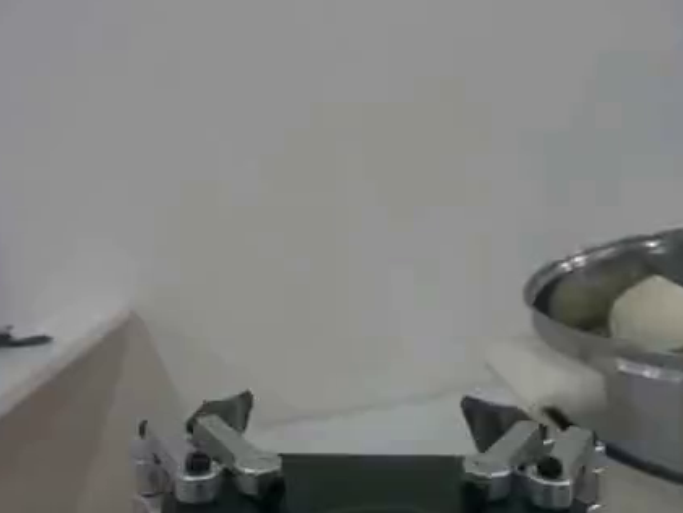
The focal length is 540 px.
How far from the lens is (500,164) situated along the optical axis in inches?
26.16

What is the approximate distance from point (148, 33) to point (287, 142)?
0.708 ft

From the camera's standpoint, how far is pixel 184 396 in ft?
2.456

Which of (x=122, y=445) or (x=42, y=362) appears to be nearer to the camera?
(x=42, y=362)

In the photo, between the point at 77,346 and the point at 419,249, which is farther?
the point at 419,249

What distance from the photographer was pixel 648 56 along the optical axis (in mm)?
627

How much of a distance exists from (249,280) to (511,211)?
0.349m

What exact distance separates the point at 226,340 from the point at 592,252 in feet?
1.556

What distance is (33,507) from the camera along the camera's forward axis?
0.793 metres

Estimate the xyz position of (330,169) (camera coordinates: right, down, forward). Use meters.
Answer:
(-0.015, -0.109, 0.678)

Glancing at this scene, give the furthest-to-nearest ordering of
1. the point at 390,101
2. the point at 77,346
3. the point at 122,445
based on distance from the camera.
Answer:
1. the point at 122,445
2. the point at 390,101
3. the point at 77,346

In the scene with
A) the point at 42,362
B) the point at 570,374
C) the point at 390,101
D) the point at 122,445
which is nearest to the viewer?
the point at 570,374

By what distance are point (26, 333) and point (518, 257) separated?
0.634m

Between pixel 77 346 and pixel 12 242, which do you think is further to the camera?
pixel 12 242

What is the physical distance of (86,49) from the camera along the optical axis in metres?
0.668

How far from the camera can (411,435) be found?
2.109 ft

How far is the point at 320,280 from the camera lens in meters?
0.706

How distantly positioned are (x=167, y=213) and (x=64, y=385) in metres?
0.299

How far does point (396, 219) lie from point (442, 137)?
0.378 feet

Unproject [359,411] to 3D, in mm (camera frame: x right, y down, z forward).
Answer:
(24, 212, 727)

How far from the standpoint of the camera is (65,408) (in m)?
0.759

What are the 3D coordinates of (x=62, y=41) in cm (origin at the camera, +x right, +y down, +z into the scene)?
(-35.0, -26.9, 66.8)

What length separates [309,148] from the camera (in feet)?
2.214
